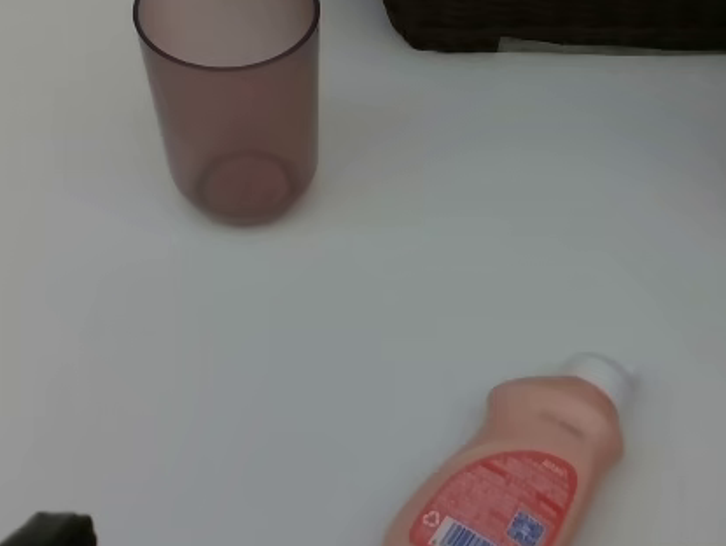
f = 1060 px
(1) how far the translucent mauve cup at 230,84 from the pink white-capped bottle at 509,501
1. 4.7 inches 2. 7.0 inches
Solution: 2
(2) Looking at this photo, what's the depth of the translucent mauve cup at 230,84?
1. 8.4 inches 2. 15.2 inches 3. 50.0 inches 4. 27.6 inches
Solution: 2
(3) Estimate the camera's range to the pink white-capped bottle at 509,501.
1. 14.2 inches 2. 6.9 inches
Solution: 1
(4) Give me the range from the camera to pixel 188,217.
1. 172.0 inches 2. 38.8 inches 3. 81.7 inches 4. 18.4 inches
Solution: 4
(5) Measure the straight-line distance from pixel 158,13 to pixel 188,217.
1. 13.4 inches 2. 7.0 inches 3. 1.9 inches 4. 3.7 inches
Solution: 4
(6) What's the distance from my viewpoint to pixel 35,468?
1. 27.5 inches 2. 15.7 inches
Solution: 2
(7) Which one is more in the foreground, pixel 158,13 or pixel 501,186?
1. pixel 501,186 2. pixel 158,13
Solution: 2
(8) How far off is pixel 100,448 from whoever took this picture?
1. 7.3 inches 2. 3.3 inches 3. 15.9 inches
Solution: 3
